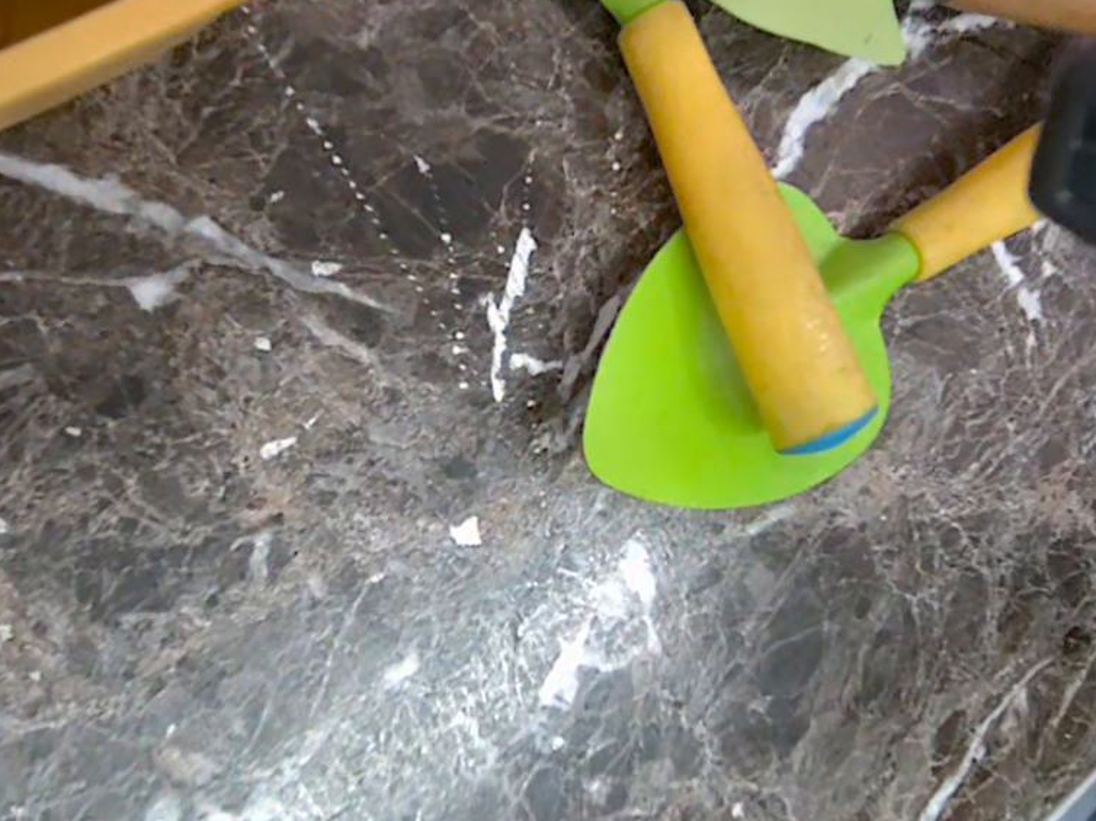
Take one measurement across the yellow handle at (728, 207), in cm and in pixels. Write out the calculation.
Actual size ≈ 10.0 cm
Edges: (641, 13), (832, 439)
Size in the image = √((832 − 641)² + (439 − 13)²) = 467 px
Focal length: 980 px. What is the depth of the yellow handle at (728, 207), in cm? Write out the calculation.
Depth = focal length × actual size / size in the image = 980 × 10.0 / 467 = 21.0 cm
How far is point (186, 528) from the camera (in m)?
0.20
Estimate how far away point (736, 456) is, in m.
0.24
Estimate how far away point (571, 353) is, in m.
0.23
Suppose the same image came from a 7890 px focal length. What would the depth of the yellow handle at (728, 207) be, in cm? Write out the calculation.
Depth = focal length × actual size / size in the image = 7890 × 10.0 / 467 = 169.0 cm
